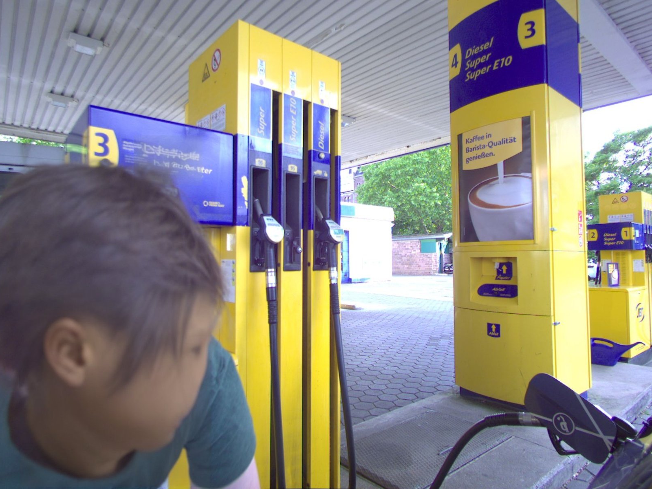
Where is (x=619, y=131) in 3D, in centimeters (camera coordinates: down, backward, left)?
(-614, -2348, -1645)

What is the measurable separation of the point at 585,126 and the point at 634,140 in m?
24.6

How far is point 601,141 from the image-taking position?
23970 mm

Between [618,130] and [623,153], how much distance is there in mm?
1305

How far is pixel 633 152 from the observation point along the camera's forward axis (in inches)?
987

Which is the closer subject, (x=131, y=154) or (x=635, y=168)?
(x=131, y=154)

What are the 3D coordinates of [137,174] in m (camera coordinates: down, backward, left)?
(-0.20, -1.19, 0.57)

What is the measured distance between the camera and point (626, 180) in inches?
902

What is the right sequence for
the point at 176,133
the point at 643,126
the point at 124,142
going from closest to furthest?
the point at 124,142
the point at 176,133
the point at 643,126

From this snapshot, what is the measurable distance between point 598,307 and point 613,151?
25641mm

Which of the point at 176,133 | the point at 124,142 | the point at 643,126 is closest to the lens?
the point at 124,142

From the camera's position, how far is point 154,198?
47.4 inches

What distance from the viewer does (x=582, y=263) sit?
371cm

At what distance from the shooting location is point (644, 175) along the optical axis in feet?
73.6

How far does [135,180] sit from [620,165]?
3218cm

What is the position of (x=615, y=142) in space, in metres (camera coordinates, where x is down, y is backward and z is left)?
(-5.50, -23.23, -16.06)

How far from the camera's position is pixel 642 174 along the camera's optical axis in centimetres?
2251

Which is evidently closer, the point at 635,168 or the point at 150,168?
the point at 150,168

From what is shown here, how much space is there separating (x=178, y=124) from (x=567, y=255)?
11.1 feet

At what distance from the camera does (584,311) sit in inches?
220

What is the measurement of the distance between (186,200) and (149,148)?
0.18 meters

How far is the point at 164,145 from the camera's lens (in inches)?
49.2

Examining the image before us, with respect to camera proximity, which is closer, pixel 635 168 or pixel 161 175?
pixel 161 175
